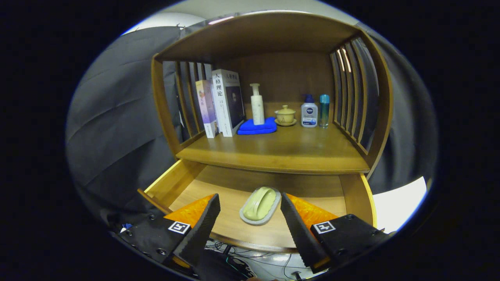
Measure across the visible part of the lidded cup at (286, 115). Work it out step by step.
Real size ≈ 7.0 cm
Edge pixels: (275, 116), (294, 115)
Size in the image = √((294 - 275)² + (116 - 115)²) = 19 px
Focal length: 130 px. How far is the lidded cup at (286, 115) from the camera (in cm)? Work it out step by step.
Distance from the camera = focal length × real size / size in the image = 130 × 7.0 / 19 = 47.9 cm
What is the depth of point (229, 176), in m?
0.404
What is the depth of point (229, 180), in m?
0.389
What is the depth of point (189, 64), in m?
0.351
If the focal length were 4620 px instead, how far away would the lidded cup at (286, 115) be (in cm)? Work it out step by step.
Distance from the camera = focal length × real size / size in the image = 4620 × 7.0 / 19 = 1702.1 cm
